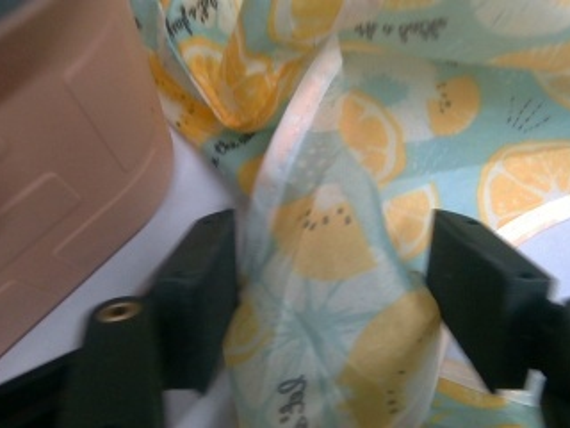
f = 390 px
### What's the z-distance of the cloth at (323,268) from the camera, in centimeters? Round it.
9 centimeters

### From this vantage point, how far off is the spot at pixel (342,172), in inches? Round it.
4 inches

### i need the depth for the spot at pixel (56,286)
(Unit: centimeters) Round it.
10 centimeters

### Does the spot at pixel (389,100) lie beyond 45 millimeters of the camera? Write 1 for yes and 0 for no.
1

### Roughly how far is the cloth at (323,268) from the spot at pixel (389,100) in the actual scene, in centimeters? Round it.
5 centimeters

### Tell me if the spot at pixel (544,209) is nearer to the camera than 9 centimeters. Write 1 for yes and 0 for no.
0

